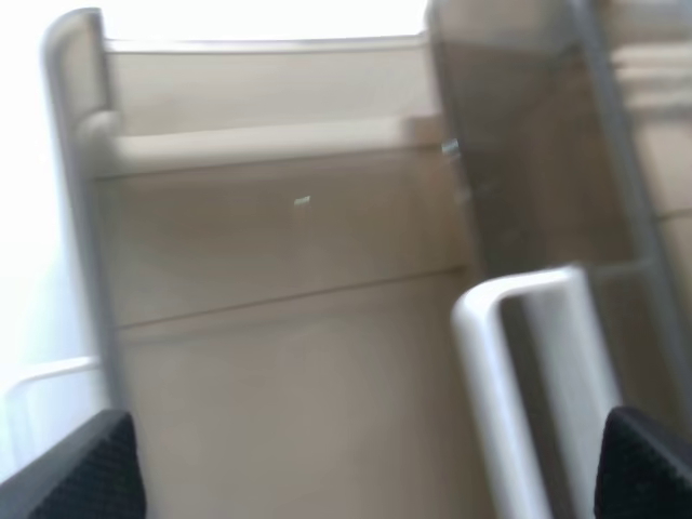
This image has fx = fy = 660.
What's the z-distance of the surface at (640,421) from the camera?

0.107 m, roughly.

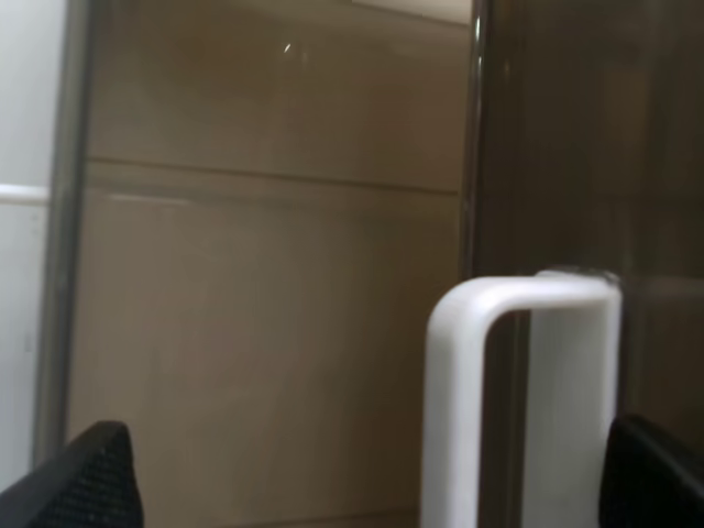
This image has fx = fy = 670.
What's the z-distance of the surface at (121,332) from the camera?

0.233 m, roughly.

